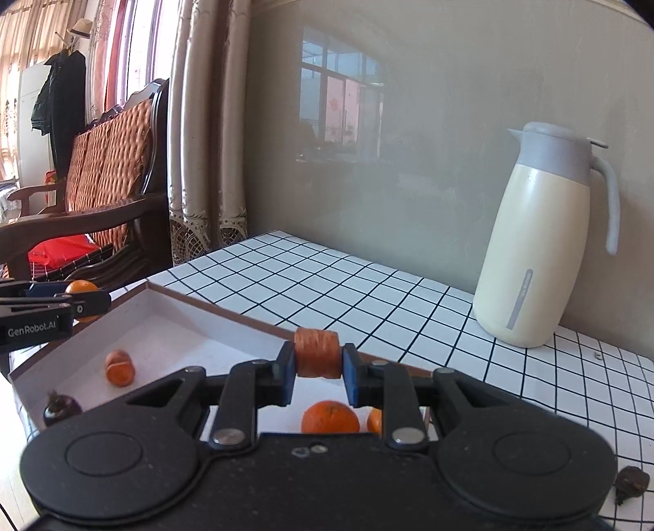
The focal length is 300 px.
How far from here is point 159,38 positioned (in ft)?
3.115

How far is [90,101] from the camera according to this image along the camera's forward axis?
1.273m

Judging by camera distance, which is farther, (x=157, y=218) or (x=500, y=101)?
(x=157, y=218)

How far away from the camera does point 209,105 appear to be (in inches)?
21.48

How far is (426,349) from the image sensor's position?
32.8 cm

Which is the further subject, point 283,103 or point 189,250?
point 189,250

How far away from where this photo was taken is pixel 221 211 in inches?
25.40

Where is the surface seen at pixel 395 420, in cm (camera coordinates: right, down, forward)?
(1.7, 3.3, 6.3)

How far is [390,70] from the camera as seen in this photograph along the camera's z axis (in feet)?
1.379

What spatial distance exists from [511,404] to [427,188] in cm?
45.2

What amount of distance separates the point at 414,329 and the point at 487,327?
3.93 inches

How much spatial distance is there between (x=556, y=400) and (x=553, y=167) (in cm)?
25.5

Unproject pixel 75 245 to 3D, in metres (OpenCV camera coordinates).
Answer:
(-0.771, -0.101, 0.730)

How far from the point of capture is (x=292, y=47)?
50.4cm

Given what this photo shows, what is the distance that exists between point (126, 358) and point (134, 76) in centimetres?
191.0

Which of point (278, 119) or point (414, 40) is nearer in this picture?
point (414, 40)

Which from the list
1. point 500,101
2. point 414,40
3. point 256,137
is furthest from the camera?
point 256,137

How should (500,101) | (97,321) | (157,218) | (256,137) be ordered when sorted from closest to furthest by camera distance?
1. (97,321)
2. (500,101)
3. (256,137)
4. (157,218)

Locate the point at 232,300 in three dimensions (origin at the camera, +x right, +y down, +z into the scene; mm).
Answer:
(-118, 30, 399)

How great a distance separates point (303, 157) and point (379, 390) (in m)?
0.566

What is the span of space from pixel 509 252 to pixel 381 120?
1.011ft

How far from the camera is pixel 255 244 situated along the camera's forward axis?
22.89 inches

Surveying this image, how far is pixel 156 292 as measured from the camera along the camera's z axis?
32.6 cm
